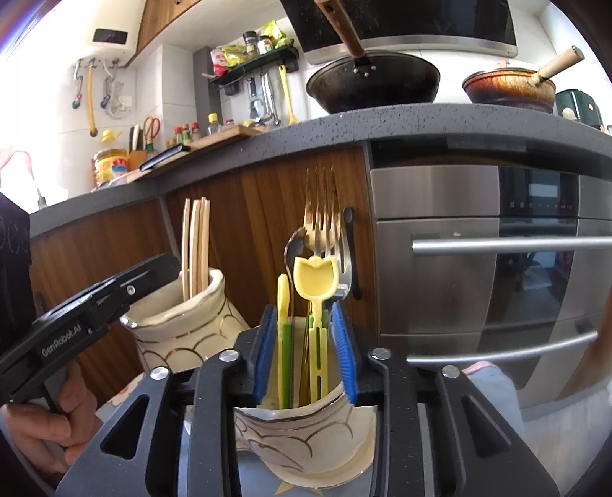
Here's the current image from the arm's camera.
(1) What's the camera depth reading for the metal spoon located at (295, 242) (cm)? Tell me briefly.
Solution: The metal spoon located at (295, 242) lies at roughly 16.1cm from the camera.
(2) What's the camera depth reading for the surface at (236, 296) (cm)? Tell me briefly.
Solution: The surface at (236, 296) lies at roughly 50.2cm from the camera.
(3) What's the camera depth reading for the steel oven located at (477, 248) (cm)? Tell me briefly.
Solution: The steel oven located at (477, 248) lies at roughly 25.3cm from the camera.
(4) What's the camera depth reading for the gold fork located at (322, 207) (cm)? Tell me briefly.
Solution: The gold fork located at (322, 207) lies at roughly 16.4cm from the camera.
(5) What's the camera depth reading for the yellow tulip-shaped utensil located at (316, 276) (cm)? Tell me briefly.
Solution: The yellow tulip-shaped utensil located at (316, 276) lies at roughly 13.9cm from the camera.
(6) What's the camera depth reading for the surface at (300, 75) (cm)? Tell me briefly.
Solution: The surface at (300, 75) lies at roughly 77.5cm from the camera.
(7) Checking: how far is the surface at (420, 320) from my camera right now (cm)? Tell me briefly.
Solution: Along the camera's viewing axis, the surface at (420, 320) is 36.5cm out.
